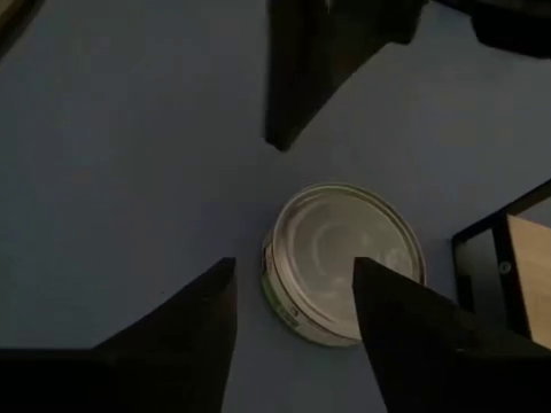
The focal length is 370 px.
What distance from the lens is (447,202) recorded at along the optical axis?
27.5 cm

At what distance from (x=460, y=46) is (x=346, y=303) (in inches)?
13.03

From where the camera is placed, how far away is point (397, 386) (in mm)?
79

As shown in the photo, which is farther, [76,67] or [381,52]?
[381,52]

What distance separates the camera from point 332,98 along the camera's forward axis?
0.953ft

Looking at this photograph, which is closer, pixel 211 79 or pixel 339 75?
pixel 339 75

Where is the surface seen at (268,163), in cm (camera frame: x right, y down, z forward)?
(-0.5, -2.8, 24.3)

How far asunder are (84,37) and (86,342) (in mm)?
198

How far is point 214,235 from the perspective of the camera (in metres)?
0.208

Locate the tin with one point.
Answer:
[344,263]

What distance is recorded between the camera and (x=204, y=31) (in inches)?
11.13

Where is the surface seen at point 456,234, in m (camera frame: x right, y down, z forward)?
(0.123, 0.019, 0.258)

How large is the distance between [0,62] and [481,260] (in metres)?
0.333

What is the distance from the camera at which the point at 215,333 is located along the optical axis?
2.94 inches

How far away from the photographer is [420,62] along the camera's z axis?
0.349 metres

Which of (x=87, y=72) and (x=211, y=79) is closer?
(x=87, y=72)

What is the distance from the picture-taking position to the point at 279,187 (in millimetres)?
237

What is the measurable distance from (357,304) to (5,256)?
16.5 centimetres
